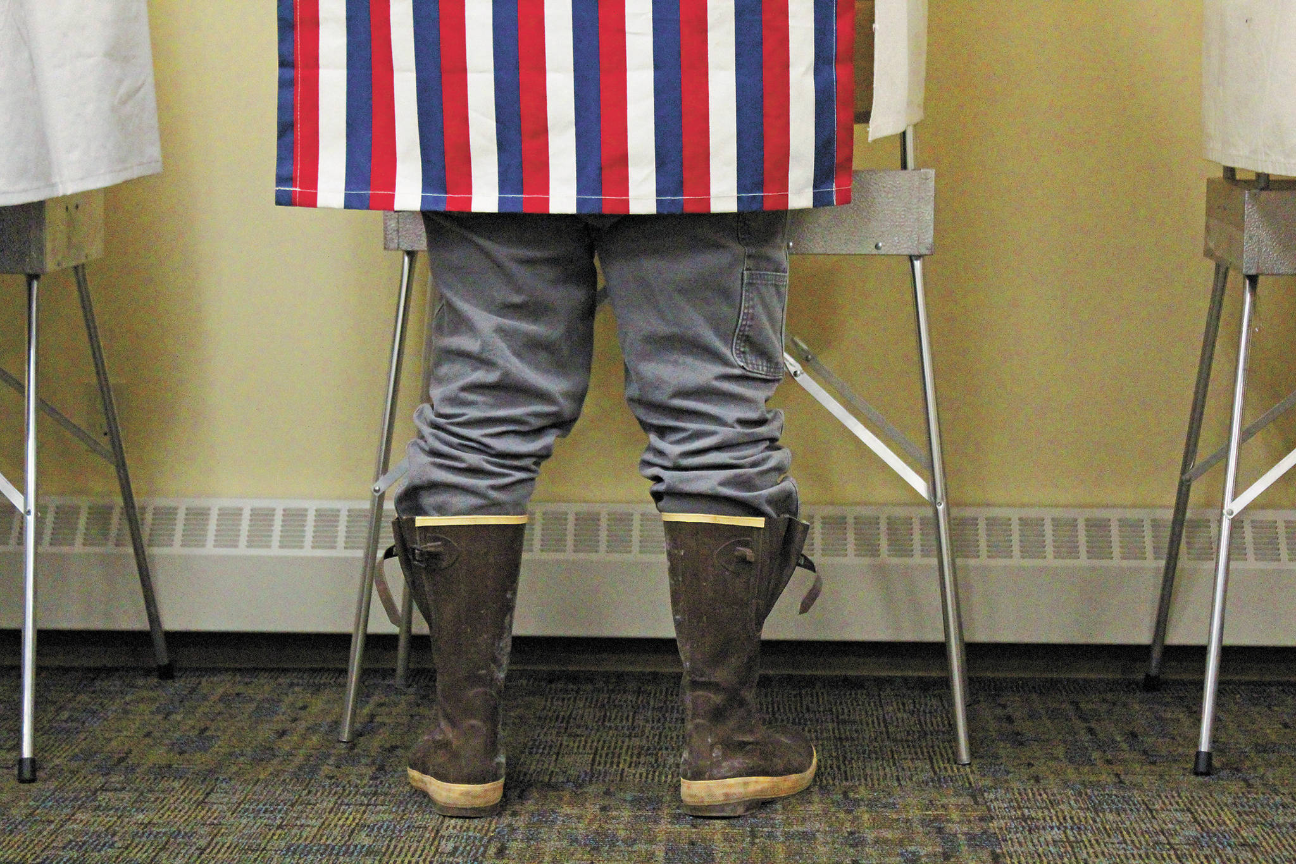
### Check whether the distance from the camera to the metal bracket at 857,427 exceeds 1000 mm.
yep

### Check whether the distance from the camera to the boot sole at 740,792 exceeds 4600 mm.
nope

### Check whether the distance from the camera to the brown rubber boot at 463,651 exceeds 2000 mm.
yep

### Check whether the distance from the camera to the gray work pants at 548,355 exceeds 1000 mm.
yep

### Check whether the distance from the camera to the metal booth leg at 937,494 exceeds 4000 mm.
nope

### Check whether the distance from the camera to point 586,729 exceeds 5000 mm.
nope

